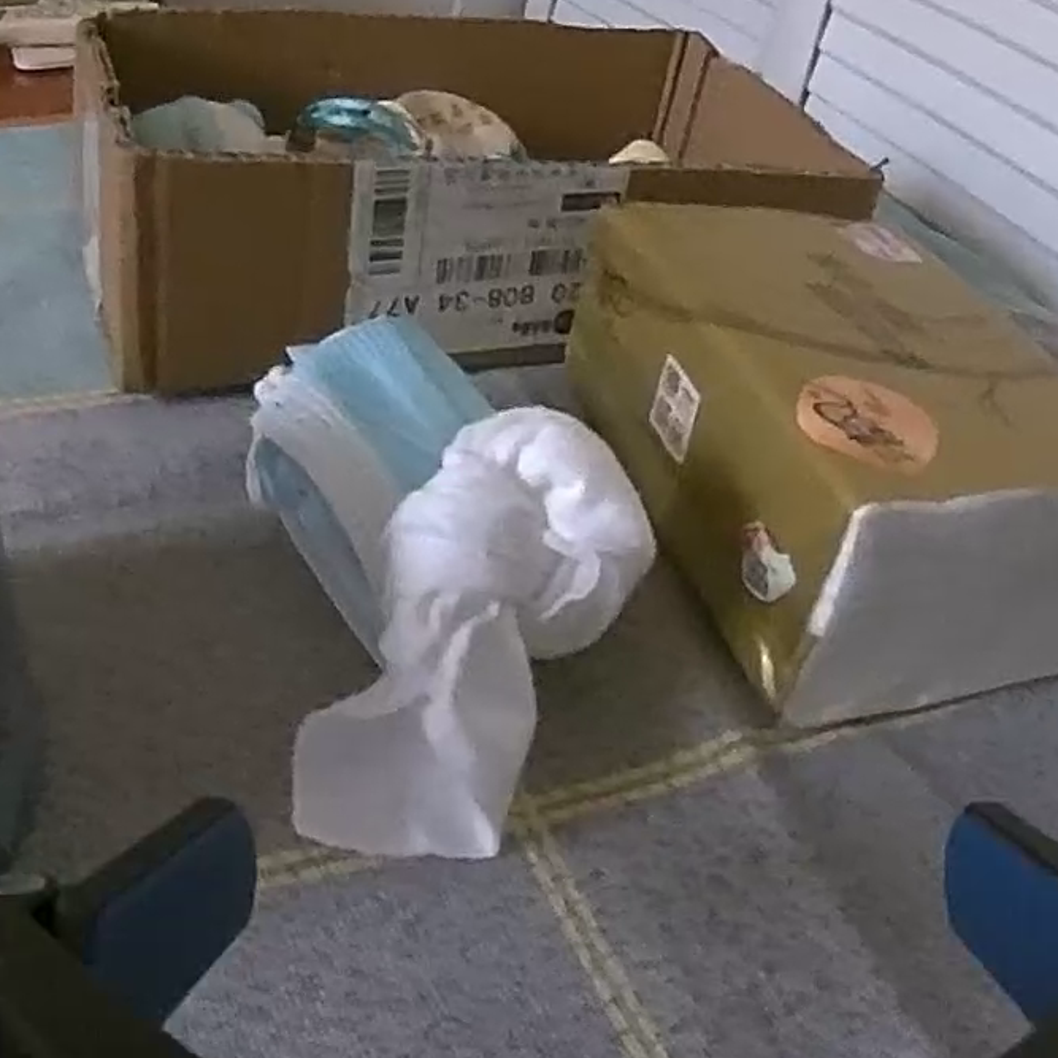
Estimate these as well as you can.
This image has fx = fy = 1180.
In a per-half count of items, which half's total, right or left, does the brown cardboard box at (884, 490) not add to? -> left
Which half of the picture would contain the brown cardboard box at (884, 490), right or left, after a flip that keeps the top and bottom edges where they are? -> left
